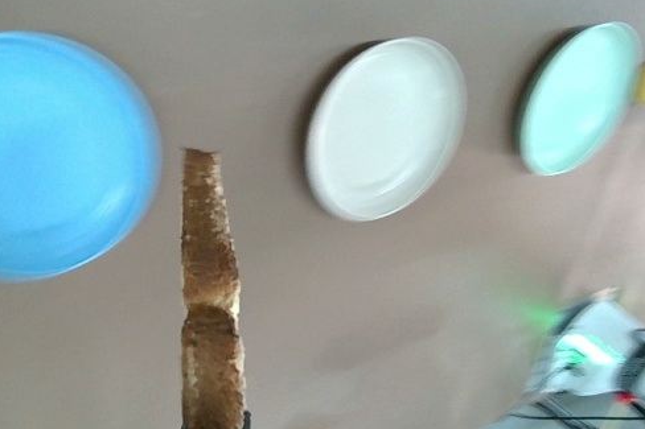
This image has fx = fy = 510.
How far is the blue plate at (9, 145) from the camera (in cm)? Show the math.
Actual span ≈ 19.9 cm
Edges: (8, 32), (8, 280)
Span in pixels = 280 - 32 = 248 px
Depth = focal length · actual span / span in pixels = 510 · 19.9 / 248 = 40.9 cm
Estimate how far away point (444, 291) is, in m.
0.771
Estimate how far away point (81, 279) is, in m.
0.489
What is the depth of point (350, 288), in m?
0.671
